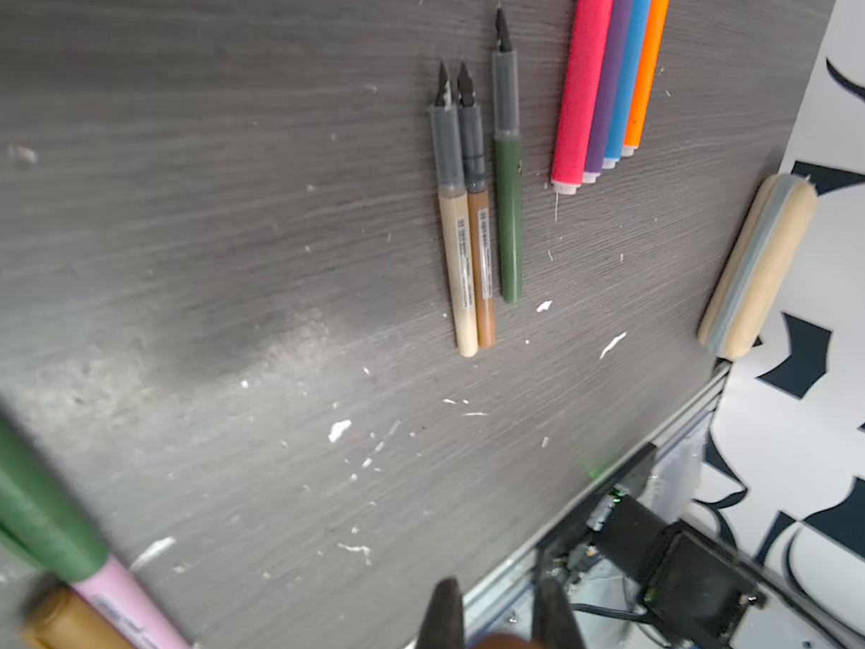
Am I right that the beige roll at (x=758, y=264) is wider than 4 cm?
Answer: yes
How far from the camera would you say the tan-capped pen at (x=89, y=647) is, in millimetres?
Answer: 155 mm
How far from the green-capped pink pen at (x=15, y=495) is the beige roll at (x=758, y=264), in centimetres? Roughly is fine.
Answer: 53 cm
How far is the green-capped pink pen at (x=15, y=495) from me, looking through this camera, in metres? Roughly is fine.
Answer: 0.12 m
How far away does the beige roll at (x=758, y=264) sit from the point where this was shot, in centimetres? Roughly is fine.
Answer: 47 cm
